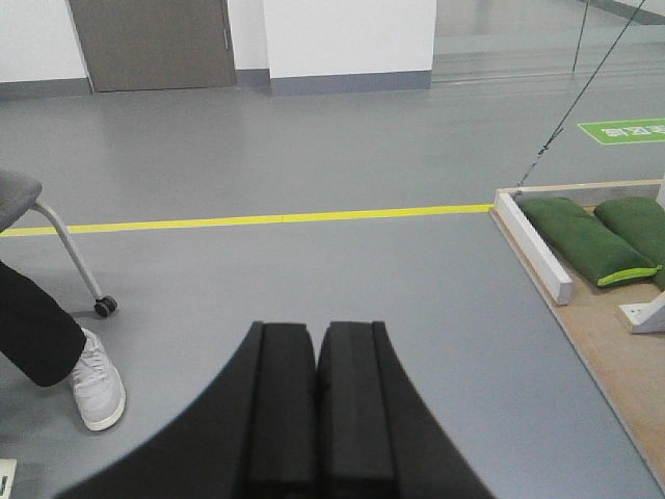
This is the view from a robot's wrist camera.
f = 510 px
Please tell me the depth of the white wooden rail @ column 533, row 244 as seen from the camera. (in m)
1.526

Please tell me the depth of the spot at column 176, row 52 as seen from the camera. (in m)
3.170

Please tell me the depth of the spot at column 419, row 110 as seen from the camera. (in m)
2.766

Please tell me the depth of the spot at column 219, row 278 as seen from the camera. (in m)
1.600

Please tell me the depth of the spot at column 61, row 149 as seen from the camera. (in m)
2.563

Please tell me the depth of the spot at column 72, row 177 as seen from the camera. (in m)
2.281

